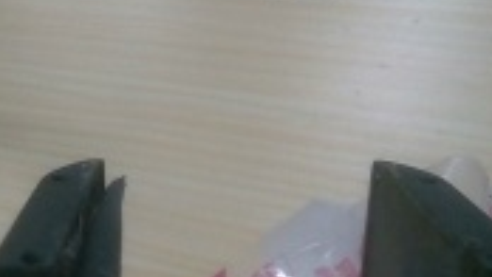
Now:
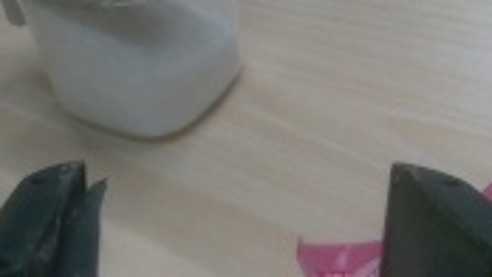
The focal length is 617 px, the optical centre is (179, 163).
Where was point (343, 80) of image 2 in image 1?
hidden
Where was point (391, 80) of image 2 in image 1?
hidden
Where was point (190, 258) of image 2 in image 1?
out of view
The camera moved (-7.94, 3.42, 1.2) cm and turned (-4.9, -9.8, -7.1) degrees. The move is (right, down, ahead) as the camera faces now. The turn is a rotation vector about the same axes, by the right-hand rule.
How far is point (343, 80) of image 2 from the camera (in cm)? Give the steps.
Match in image 1: hidden, so can't triangulate
Depth by eye ~ 26.1 cm
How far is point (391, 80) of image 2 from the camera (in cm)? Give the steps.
Match in image 1: hidden, so can't triangulate
Depth by eye ~ 25.6 cm
